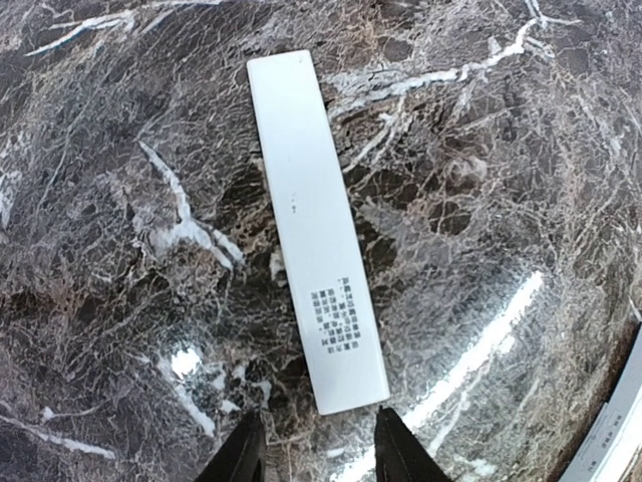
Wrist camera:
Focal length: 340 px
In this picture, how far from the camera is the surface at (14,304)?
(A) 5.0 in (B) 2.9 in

(A)

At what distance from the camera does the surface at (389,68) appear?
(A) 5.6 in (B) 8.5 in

(A)

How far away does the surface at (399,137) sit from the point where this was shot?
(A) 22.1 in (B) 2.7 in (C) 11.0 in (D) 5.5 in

(D)

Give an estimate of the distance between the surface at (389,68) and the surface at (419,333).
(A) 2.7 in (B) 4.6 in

(B)

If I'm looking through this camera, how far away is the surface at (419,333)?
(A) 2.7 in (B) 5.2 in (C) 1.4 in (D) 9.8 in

(B)

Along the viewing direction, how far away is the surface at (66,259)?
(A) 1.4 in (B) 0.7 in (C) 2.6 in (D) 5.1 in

(D)

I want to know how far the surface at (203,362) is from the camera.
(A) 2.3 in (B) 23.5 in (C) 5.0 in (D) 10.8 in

(C)

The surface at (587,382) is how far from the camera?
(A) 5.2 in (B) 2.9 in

(A)

